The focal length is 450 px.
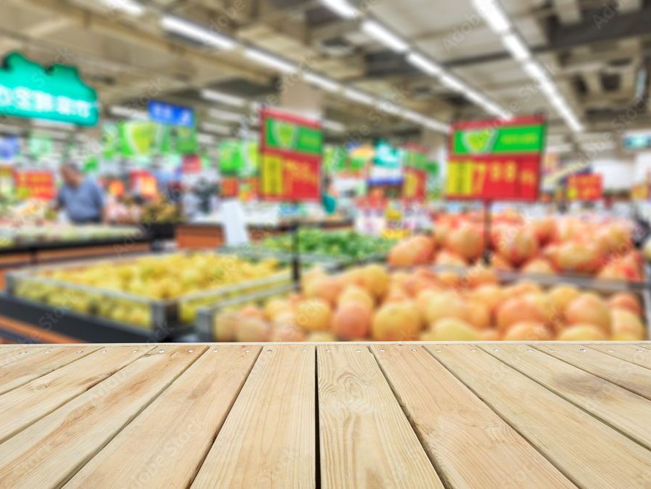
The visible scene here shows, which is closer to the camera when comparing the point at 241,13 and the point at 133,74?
the point at 241,13

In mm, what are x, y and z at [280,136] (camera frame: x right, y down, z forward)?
(-277, -655, 2737)

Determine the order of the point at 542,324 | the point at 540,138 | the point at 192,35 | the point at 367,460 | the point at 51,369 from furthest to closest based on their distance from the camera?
the point at 192,35 → the point at 540,138 → the point at 542,324 → the point at 51,369 → the point at 367,460

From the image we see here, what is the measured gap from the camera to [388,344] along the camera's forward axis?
1.29m

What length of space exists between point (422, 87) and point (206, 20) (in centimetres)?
640

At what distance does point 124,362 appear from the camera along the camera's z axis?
1125 millimetres

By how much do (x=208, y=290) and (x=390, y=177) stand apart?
12.3m

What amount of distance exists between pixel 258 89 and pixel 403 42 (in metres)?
5.32

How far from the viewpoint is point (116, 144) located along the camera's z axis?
38.4 feet

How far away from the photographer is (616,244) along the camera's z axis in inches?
105

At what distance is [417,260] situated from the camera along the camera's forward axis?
2.65m

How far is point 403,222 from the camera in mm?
5784

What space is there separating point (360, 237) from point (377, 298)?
2050 mm

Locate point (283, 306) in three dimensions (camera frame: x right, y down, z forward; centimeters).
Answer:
(-18, 26, 190)

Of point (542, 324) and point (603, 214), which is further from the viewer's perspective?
point (603, 214)

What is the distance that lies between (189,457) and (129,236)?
5.23 meters

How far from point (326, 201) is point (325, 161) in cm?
1249

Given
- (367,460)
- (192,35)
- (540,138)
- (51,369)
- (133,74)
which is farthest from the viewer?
(133,74)

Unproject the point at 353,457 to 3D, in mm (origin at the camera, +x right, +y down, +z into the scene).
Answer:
(43, 328, 696)

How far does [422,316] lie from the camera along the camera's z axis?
1.70 m

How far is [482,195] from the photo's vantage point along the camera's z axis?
2.94 m

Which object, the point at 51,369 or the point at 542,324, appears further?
the point at 542,324

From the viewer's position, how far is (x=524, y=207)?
9.42 meters
